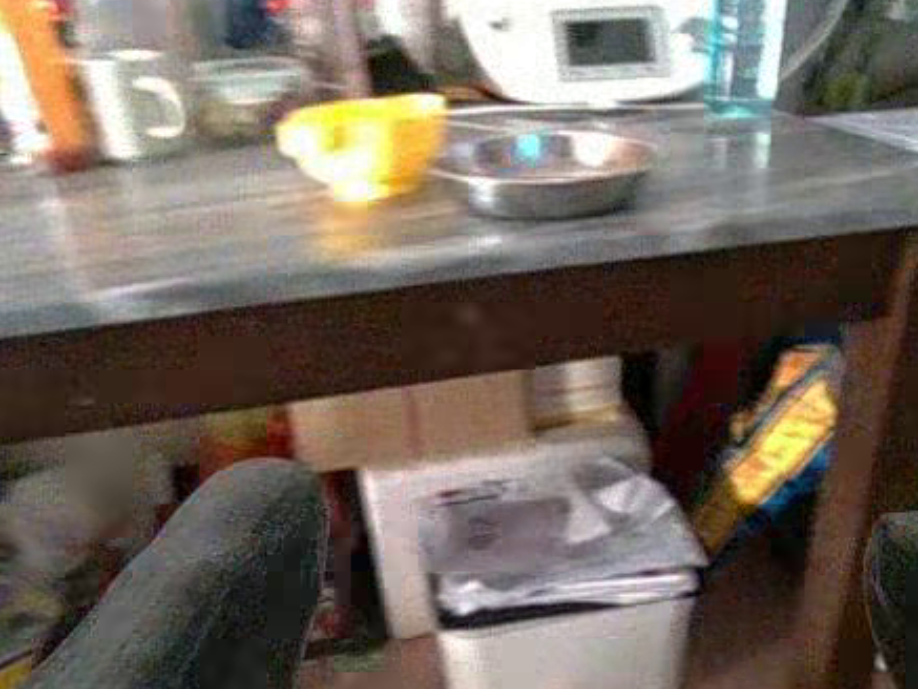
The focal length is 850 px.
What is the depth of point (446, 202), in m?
0.604
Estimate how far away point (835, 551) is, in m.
0.804
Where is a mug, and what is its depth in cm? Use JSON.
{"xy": [137, 101], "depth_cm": 75.2}
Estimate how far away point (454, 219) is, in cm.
57.2
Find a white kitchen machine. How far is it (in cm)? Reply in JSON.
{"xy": [557, 34], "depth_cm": 88.0}
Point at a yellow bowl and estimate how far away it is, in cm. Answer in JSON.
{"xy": [370, 150], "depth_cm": 59.0}
